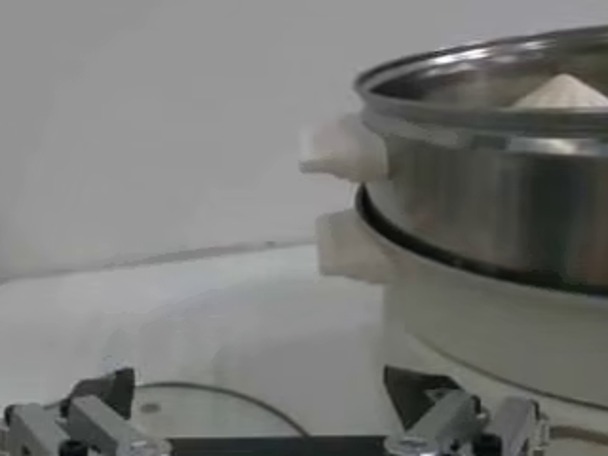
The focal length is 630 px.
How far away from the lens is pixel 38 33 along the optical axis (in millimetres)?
627

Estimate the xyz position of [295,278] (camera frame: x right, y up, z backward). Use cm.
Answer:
(-1.1, -5.2, -64.5)

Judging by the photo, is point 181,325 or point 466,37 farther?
point 466,37

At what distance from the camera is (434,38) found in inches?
26.46

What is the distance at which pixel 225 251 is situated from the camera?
0.723m

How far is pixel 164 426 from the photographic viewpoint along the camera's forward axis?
1.386 ft

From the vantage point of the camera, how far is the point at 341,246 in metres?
0.369

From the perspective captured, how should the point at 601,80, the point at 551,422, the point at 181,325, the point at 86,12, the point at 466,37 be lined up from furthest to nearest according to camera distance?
the point at 466,37 > the point at 86,12 > the point at 181,325 > the point at 601,80 > the point at 551,422

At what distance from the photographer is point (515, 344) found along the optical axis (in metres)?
0.292

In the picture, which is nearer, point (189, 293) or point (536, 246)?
point (536, 246)

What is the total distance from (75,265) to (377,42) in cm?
42.2

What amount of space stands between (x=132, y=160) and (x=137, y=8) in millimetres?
161

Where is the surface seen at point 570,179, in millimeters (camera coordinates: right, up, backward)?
(98, 18, -246)

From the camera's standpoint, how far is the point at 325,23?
65.6 cm

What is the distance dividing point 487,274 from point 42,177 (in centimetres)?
55.0

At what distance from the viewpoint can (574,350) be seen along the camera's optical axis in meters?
0.275

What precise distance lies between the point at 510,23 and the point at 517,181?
18.72 inches

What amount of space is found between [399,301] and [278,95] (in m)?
0.378

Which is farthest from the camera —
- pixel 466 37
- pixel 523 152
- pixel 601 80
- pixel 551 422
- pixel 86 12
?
pixel 466 37

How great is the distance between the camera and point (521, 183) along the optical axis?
0.258m

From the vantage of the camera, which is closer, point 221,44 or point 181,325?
point 181,325

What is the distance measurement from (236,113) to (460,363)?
430 millimetres

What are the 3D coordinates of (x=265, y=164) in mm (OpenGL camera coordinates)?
(-46, 71, -699)
